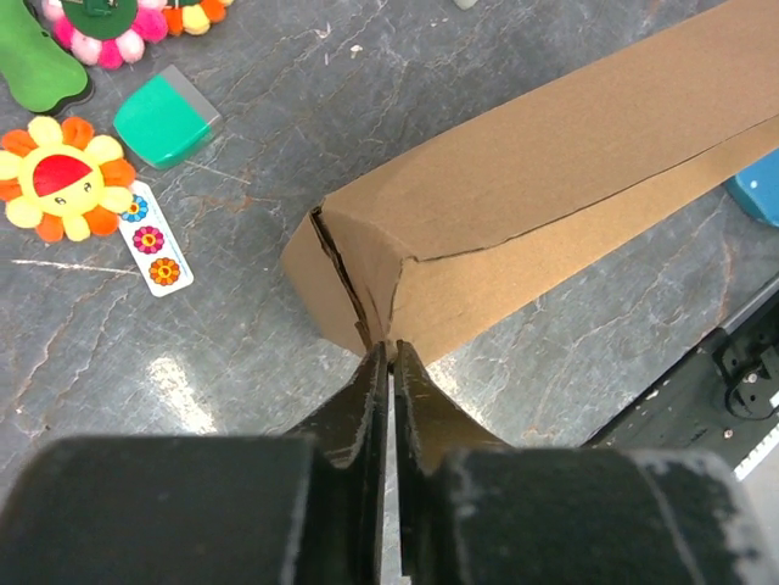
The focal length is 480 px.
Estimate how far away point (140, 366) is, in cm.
29.4
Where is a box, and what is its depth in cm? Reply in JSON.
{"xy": [464, 213], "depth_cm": 13.5}
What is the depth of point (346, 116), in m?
0.332
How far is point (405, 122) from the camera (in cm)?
34.5
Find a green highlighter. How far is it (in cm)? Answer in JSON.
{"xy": [166, 121], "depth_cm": 27.9}
